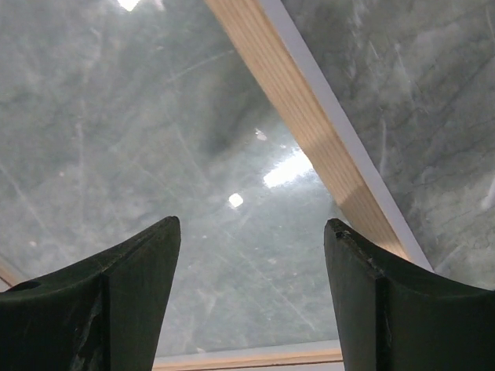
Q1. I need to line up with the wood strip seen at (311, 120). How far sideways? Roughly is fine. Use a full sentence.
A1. Measured sideways from the fingers, the position of the wood strip seen at (311, 120) is 2 cm to the right.

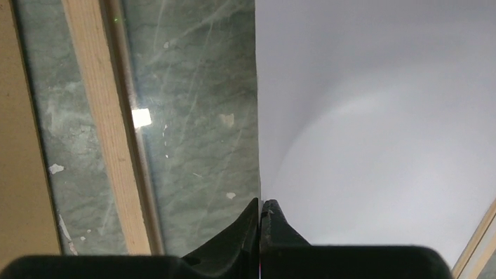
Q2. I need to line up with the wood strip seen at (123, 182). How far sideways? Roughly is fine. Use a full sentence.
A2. Measured sideways from the fingers, the position of the wood strip seen at (123, 182) is 9 cm to the left.

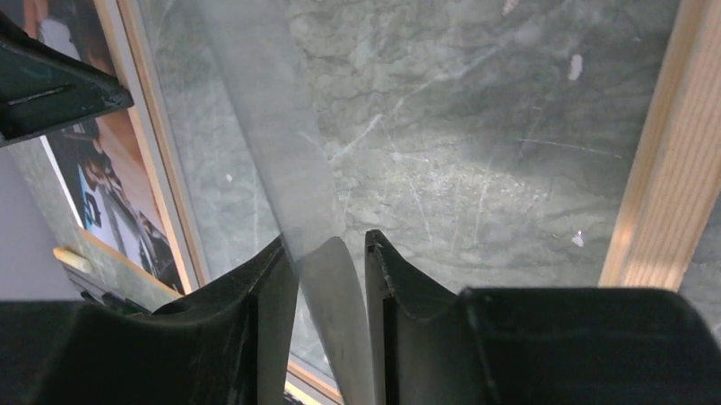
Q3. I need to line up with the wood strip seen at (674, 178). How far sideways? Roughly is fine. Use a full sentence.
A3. Measured sideways from the fingers, the position of the wood strip seen at (674, 178) is 11 cm to the right.

